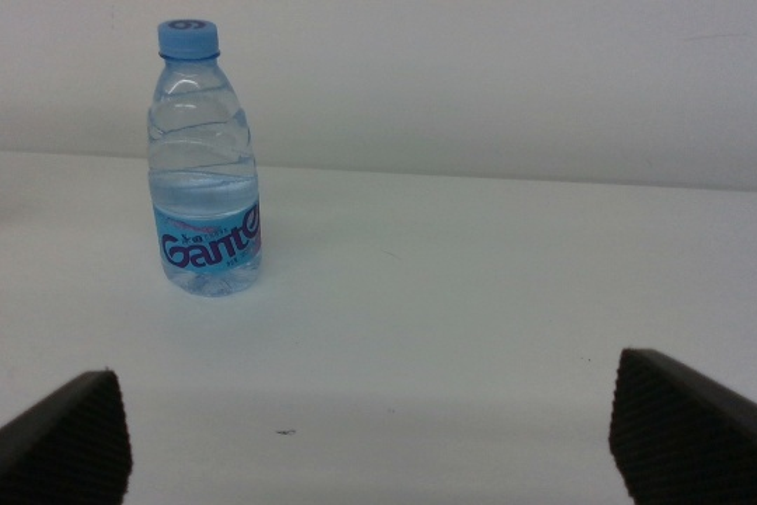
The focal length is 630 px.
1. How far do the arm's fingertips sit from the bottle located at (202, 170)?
It's 10.8 in.
